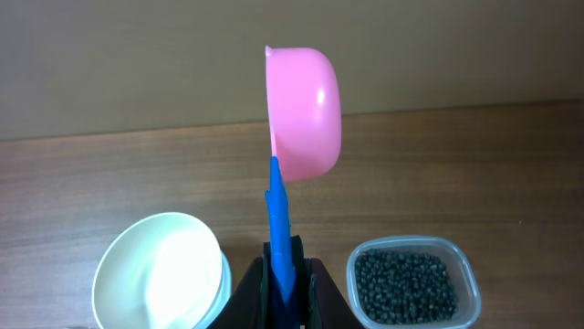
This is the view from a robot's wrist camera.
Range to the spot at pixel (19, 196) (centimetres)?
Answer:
Somewhere near 57.8 centimetres.
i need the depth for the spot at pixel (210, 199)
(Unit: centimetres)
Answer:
That's 54.7 centimetres.
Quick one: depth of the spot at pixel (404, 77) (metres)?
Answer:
I'd estimate 0.551 metres.
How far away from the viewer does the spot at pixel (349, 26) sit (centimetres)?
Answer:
I'd say 45.8 centimetres.
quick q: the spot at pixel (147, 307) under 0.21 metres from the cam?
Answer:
No.
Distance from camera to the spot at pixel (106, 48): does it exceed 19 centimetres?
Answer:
Yes.
